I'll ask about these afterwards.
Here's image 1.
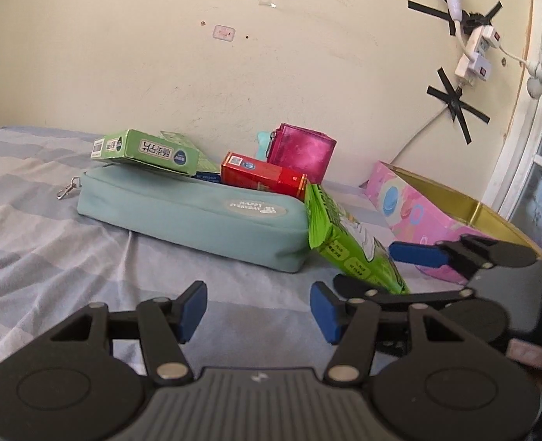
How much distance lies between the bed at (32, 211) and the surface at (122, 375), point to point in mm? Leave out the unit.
222
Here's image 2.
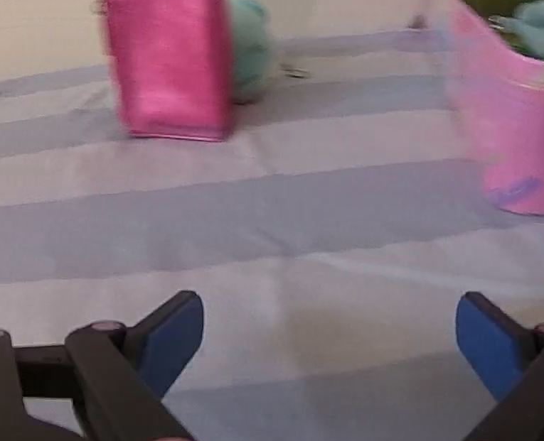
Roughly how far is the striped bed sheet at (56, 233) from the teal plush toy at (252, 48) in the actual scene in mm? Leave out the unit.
167
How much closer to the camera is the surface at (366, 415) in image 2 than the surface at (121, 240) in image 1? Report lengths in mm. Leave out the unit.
58
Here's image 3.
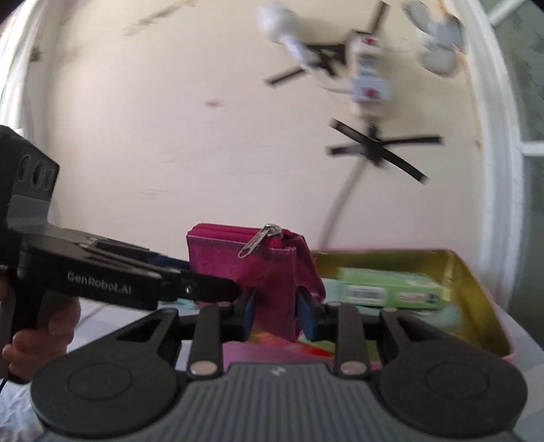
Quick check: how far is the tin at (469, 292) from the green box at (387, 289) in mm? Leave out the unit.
122
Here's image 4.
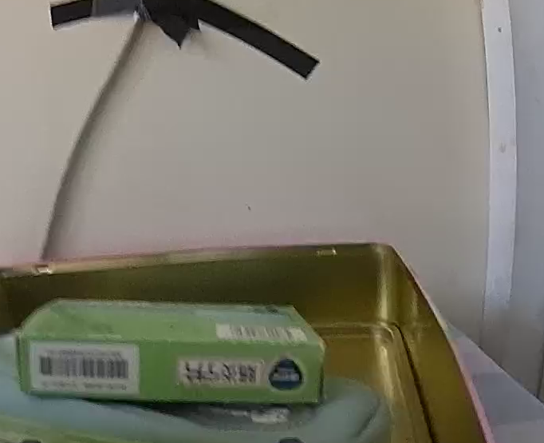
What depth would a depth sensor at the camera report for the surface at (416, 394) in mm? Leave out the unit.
278
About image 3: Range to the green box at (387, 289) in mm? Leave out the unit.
237
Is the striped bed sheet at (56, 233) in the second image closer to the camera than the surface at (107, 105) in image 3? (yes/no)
yes
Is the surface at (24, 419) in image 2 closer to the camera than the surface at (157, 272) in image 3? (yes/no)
yes
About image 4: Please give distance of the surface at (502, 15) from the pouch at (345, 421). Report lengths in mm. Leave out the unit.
334
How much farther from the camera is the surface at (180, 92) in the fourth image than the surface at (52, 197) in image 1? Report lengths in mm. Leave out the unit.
191
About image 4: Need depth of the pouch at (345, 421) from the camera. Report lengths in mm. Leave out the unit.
209
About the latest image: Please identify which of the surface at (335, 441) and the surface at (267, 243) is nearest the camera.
surface at (335, 441)
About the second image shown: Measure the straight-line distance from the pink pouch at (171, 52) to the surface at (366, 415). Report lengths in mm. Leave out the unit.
202
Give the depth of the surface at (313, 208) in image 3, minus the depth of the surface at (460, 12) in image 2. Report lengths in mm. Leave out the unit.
204
